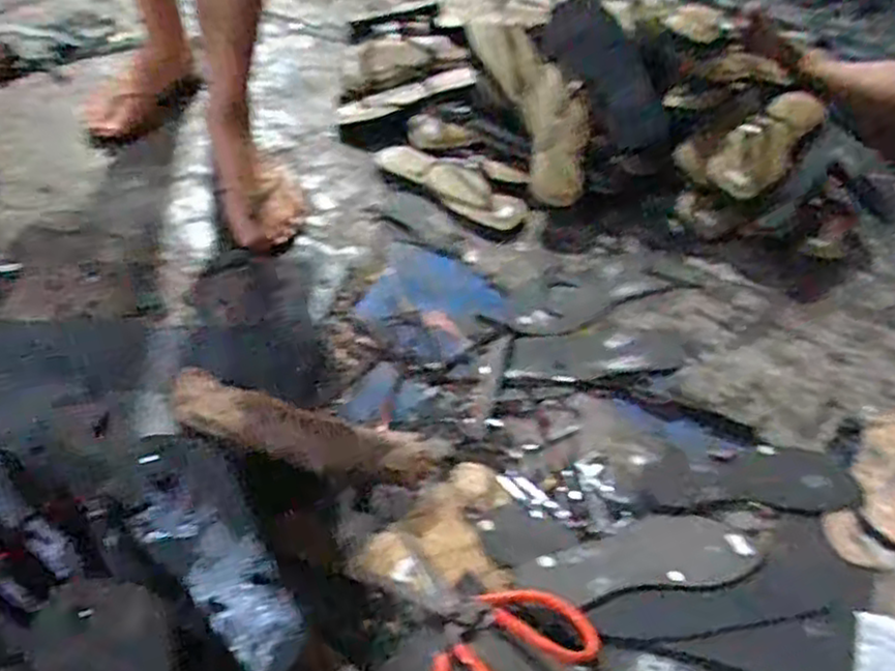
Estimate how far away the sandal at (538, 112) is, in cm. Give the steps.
Edges: (488, 17), (567, 207)
Actual size ~ 29.2 cm
Apparent size = sqrt((567 - 488)**2 + (207 - 17)**2) = 206 px
Focal length ~ 770 px
Distance = focal length * actual size / apparent size = 770 * 29.2 / 206 = 109.1 cm
